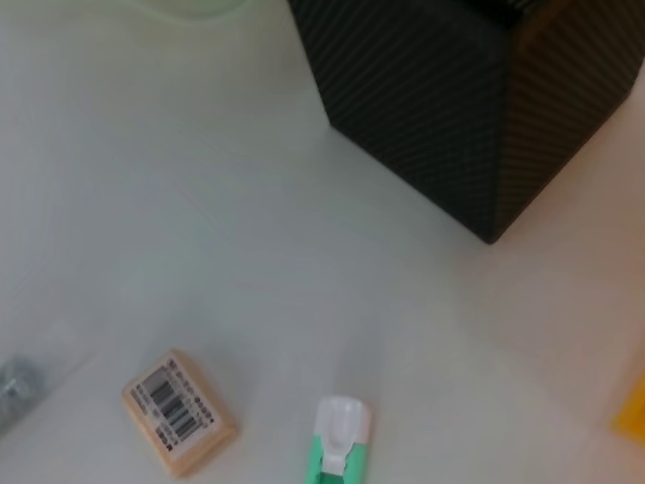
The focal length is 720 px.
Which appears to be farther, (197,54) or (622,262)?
(197,54)

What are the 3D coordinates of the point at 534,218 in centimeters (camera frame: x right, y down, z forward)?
(6.6, -0.7, 22.7)

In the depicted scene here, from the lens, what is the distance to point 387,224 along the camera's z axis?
23.4 centimetres

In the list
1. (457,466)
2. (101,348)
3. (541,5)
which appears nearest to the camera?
(541,5)

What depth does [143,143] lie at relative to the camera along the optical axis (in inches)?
10.26

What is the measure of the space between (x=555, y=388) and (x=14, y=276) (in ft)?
0.587

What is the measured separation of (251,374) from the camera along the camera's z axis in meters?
0.224

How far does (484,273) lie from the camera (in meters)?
0.223

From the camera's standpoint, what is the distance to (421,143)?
0.654ft

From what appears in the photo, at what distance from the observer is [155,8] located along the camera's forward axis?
281 mm

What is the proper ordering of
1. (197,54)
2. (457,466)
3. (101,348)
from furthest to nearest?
(197,54) > (101,348) > (457,466)

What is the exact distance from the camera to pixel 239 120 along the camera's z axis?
0.843ft

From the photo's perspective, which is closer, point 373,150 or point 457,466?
point 457,466

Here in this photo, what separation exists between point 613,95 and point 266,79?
4.57 inches

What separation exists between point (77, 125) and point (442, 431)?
0.169m

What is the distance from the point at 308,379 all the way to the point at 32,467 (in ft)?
0.293

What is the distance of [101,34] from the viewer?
281 mm

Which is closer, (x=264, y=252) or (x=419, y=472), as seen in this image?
(x=419, y=472)

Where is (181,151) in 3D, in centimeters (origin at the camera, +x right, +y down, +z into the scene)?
(-5.0, -3.2, 25.6)

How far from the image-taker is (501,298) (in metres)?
0.219

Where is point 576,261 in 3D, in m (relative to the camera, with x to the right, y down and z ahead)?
(0.076, 0.006, 0.220)

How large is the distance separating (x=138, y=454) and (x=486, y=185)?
130 millimetres

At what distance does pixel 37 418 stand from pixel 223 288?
0.071 meters
